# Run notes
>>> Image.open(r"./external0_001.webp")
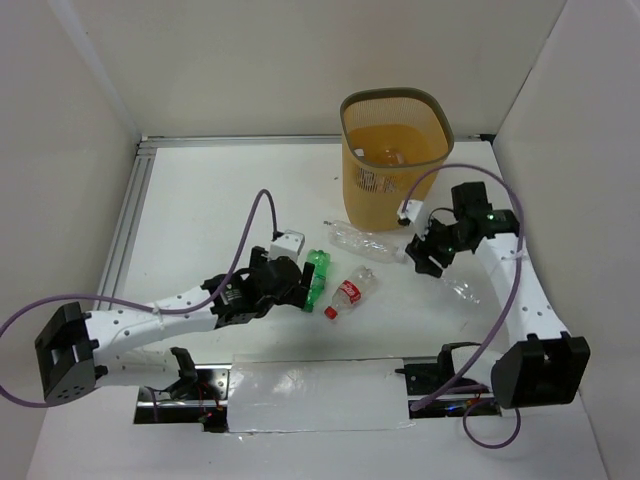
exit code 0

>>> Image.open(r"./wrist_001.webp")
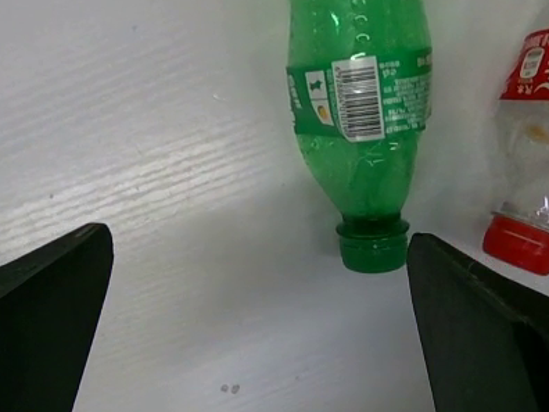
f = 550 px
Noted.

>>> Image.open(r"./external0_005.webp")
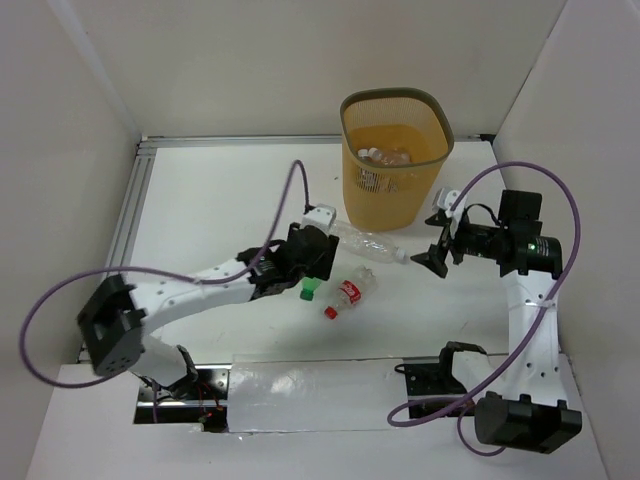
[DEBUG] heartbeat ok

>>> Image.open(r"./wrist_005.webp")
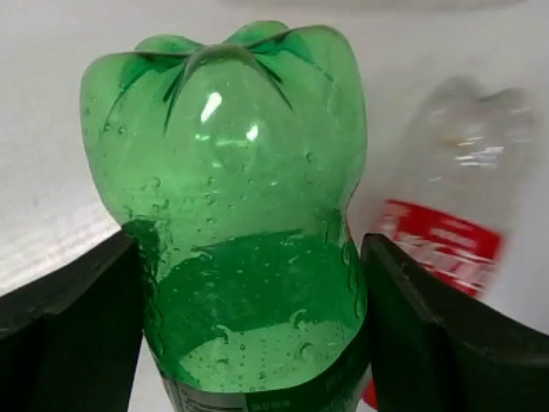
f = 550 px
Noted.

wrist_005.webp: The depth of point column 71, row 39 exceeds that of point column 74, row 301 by 190 mm.
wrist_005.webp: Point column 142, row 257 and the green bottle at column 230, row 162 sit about 38 mm from each other.
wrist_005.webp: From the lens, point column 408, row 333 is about 97 mm away.
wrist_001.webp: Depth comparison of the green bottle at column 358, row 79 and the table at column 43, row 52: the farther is the table.
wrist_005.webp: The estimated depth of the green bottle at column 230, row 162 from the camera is 110 mm.
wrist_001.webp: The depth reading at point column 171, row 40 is 257 mm.
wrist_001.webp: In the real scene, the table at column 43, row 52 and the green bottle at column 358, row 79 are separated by 155 mm, point to point.
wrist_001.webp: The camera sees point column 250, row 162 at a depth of 260 mm.
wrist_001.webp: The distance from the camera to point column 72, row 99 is 258 mm.
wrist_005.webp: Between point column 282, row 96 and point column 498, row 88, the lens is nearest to point column 282, row 96.
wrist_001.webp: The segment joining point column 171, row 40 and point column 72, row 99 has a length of 55 mm.
